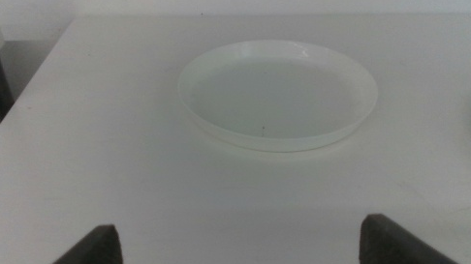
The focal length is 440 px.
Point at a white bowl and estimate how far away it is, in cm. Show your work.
Location: (279, 96)
Endpoints: (180, 96), (376, 96)
Apparent size = 376 - 180 = 196 px
Physical size ~ 17.8 cm
Distance from the camera = focal length * physical size / apparent size = 440 * 17.8 / 196 = 40.0 cm
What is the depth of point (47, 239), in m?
0.283
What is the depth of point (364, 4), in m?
0.587
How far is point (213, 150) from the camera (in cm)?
35.8
